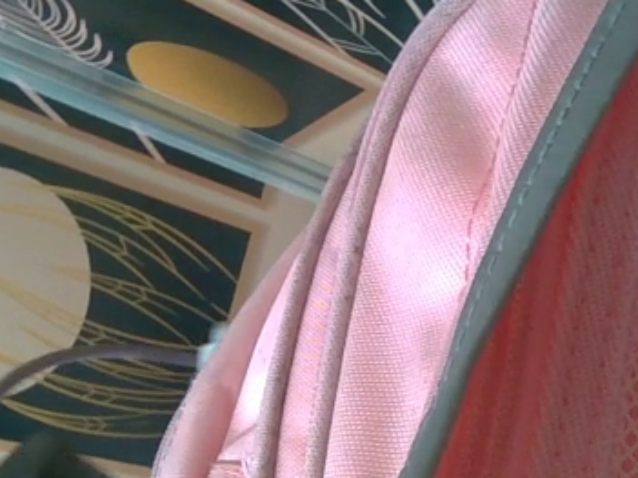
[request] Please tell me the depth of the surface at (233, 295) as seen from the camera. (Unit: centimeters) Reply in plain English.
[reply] The distance between the lens and the surface at (233, 295) is 89.7 centimeters.
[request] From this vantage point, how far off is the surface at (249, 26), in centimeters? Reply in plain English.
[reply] From the lens, the surface at (249, 26) is about 66.4 centimeters away.
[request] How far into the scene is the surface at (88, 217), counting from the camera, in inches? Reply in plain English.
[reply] The camera is separated from the surface at (88, 217) by 32.9 inches.
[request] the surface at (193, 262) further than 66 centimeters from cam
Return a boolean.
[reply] True
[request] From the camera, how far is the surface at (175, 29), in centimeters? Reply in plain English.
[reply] Measured from the camera, the surface at (175, 29) is 70.3 centimeters away.
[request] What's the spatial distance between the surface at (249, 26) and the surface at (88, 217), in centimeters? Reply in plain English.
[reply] Measured in 3D, the distance from the surface at (249, 26) to the surface at (88, 217) is 31.1 centimeters.
